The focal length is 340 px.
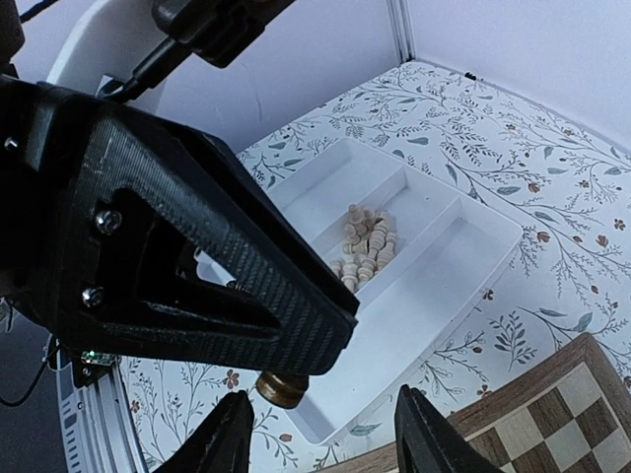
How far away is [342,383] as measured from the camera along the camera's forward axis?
272 millimetres

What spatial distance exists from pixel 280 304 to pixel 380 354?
0.23 meters

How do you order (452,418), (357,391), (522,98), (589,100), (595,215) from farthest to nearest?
(522,98) > (589,100) > (595,215) > (357,391) > (452,418)

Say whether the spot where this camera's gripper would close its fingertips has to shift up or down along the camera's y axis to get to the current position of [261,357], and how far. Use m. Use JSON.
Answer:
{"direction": "up", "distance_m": 0.023}

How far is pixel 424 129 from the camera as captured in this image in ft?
1.51

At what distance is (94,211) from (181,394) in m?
0.31

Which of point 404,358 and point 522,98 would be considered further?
point 522,98

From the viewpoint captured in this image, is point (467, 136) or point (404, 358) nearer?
point (404, 358)

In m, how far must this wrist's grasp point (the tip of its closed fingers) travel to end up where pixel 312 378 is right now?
0.20

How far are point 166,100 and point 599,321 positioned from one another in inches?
25.77

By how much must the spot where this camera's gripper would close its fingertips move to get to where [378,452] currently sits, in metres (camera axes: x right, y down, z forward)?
(0.043, 0.107, 0.114)

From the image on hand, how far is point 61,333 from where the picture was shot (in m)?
0.07

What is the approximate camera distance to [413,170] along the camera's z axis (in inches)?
14.41

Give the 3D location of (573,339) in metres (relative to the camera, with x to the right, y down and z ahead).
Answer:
(0.228, 0.093, 0.229)

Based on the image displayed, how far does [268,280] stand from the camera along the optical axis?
0.07m

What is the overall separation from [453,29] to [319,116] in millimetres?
314

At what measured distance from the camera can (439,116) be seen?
0.47 m

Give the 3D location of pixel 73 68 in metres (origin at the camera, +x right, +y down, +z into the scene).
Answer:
(-0.071, -0.048, 0.072)

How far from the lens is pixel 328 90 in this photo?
2.127 feet

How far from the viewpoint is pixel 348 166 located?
17.69 inches

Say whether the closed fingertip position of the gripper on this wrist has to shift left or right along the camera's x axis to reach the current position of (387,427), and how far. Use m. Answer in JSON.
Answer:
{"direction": "right", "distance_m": 0.056}

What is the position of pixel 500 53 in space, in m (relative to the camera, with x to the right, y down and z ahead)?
(0.317, -0.312, 0.464)

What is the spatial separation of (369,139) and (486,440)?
1.353 ft

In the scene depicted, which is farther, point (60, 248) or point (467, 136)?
point (467, 136)

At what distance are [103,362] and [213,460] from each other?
1.253 feet

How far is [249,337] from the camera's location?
0.07 metres

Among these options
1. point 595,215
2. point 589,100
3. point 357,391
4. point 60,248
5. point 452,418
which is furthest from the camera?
point 589,100
